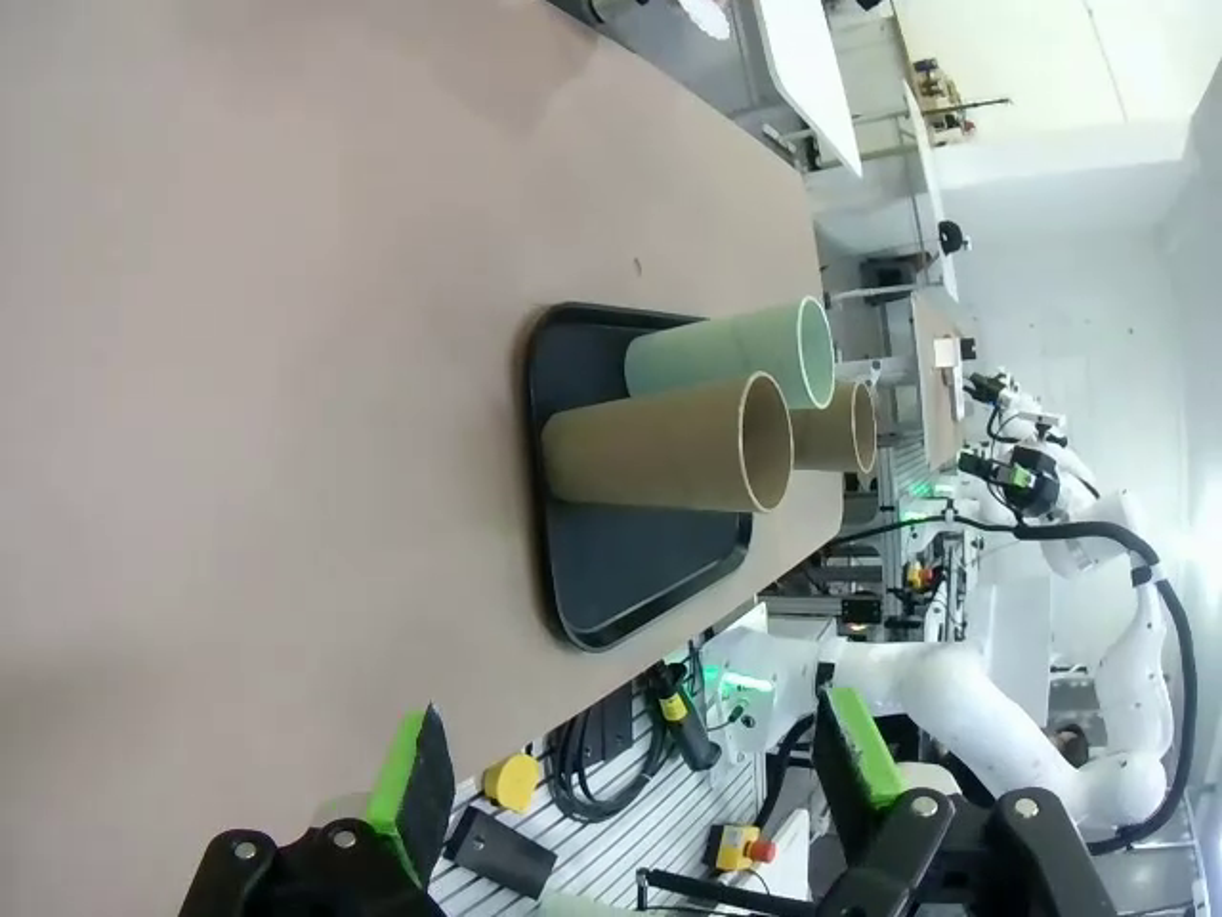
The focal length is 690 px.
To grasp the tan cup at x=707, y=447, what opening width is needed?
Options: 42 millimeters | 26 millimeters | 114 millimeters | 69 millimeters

69 millimeters

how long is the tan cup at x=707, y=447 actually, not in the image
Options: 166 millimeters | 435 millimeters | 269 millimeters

166 millimeters

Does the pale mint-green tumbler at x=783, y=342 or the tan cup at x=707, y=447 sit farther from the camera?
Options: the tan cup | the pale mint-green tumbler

the pale mint-green tumbler

